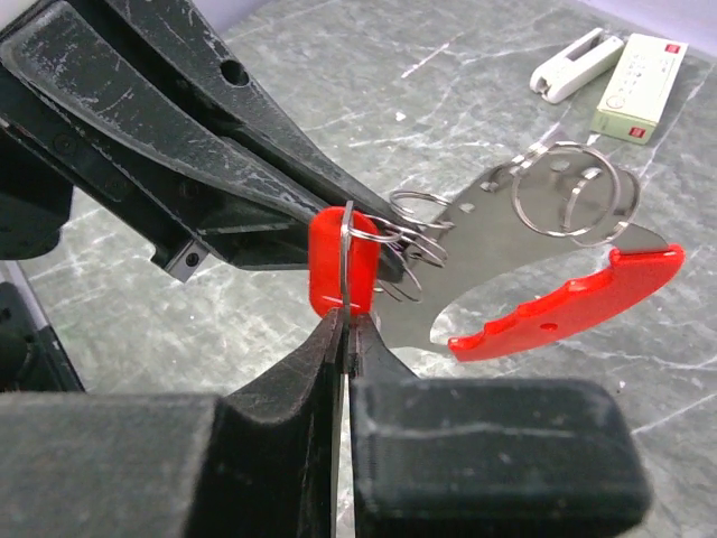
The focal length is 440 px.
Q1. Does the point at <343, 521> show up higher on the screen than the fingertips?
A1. no

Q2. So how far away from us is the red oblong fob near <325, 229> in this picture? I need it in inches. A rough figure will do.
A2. 5

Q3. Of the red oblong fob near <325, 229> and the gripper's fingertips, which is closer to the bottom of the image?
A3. the gripper's fingertips

